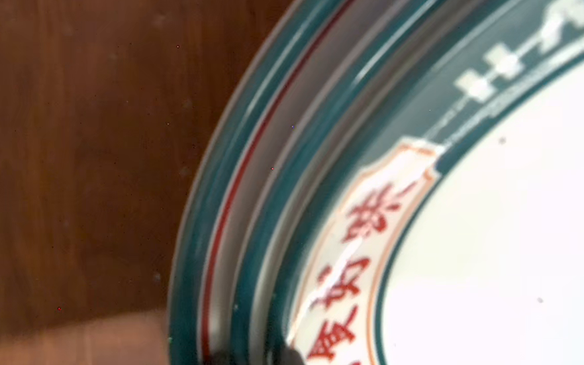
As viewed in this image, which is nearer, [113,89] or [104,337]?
[113,89]

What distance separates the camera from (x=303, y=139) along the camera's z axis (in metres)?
0.070

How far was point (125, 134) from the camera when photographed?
87 millimetres

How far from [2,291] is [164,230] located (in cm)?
3.5

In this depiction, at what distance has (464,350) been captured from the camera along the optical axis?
11.6 cm

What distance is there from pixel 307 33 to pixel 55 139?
53 mm

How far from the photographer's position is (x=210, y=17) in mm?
83

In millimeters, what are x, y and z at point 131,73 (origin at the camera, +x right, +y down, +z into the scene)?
(-31, -20, 82)

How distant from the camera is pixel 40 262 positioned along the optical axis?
0.093 metres

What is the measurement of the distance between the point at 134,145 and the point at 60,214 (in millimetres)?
20

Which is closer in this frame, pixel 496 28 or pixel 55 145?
pixel 496 28

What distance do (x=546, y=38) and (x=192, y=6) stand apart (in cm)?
5.9

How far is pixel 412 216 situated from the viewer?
89 millimetres

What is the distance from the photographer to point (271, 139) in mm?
71

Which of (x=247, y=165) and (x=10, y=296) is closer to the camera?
(x=247, y=165)

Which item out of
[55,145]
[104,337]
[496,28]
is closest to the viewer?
[496,28]

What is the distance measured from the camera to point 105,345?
10.9 centimetres

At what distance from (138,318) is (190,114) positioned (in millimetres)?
49

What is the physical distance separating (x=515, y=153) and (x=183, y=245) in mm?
64

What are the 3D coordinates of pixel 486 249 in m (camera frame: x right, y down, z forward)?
(0.040, 0.012, 0.101)

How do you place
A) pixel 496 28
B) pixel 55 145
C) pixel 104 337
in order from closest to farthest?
pixel 496 28 → pixel 55 145 → pixel 104 337

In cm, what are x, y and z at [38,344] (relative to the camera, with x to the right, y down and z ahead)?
(-5.8, 3.4, 10.2)

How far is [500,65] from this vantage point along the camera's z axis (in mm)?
68
